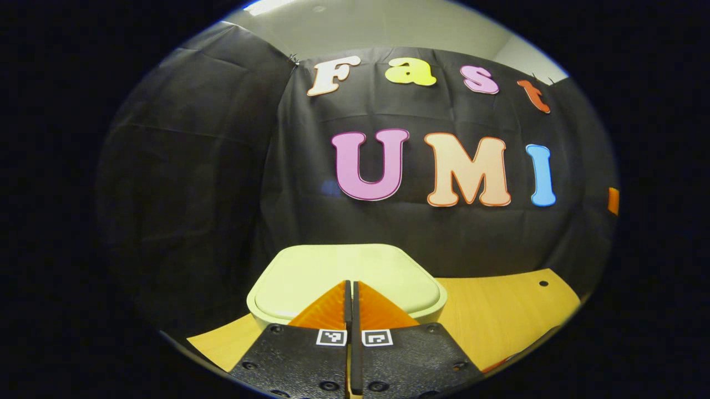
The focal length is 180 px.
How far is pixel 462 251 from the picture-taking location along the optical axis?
56.7cm

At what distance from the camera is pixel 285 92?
2.248ft

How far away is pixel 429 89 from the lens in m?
0.527

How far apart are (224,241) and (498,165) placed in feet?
3.505

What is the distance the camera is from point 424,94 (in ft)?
1.763

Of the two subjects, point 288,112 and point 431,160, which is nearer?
point 431,160

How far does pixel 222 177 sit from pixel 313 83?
0.638 m

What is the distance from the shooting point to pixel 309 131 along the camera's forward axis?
69.5 cm

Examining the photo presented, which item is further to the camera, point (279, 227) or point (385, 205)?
point (279, 227)

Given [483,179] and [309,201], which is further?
[309,201]

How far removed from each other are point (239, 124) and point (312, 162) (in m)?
0.362

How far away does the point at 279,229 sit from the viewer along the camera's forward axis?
2.534 feet

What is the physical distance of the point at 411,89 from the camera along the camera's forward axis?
1.798 feet

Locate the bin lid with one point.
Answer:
(344, 272)

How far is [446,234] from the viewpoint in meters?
0.581

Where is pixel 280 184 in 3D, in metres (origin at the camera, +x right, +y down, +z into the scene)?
(-0.338, -0.102, 0.749)

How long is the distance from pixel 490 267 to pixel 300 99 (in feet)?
3.959

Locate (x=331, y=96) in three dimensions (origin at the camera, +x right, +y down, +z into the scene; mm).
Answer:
(-103, -532, 638)
